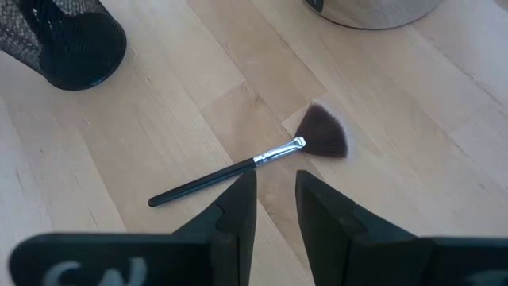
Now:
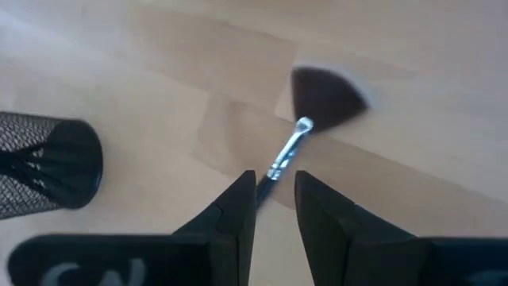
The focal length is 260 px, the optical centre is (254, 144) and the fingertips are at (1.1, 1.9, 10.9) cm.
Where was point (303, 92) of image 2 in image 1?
[310, 121]
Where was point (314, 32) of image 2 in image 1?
[340, 89]
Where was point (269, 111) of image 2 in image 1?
[279, 119]
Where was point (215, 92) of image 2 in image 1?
[249, 81]
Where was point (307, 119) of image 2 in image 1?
[303, 140]
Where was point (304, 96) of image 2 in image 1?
[309, 124]
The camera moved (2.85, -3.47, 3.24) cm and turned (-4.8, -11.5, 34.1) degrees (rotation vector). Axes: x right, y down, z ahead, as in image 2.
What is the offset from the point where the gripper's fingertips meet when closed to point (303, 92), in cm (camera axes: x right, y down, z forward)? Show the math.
Same point in image 1: (310, 121)
Lens distortion: small
With the camera's turn undone = (310, 121) rotated by (4.8, 11.5, -34.1) degrees = (334, 53)
Shift in y = 53 - 92 = -39 px
Pixels from centre = 53 - 144 = -91 px
Depth = (focal length · move down - pixels from centre · move ahead) / shift = (260 · (-3.47) - (-91) · 3.24) / (-39) = (-902.2 - (-294.84)) / (-39) = -607.36 / (-39) = 15.6 cm
Right of the camera = (x - centre x) · depth / focal length = (303 - 254) · 15.6 / 260 = 2.9 cm
Down from the camera = (y - centre y) · depth / focal length = (92 - 144) · 15.6 / 260 = -3.1 cm
Offset = (right, down, depth) - fingertips = (2.9, -3.1, 15.6) - (1.1, 1.9, 10.9) = (1.8, -5.0, 4.7) cm
If I closed now, would that point be between the fingertips? no
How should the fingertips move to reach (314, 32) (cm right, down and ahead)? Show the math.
Same point in image 1: (340, 89)
Lens distortion: small
With the camera's turn undone = (340, 89) rotated by (4.8, 11.5, -34.1) degrees = (344, 2)
Shift in x = 344 - 314 = 30 px
Pixels from centre = 344 - 254 = 90 px
Depth = (focal length · move right - pixels from centre · move ahead) / shift = (260 · 2.85 - 90 · 3.24) / 30 = (741 - 291.6) / 30 = 449.4 / 30 = 15.0 cm
Right of the camera = (x - centre x) · depth / focal length = (314 - 254) · 15.0 / 260 = 3.5 cm
Down from the camera = (y - centre y) · depth / focal length = (32 - 144) · 15.0 / 260 = -6.5 cm
Offset = (right, down, depth) - fingertips = (3.5, -6.5, 15.0) - (1.1, 1.9, 10.9) = (2.4, -8.4, 4.1) cm
If I closed now, would that point be between the fingertips? no
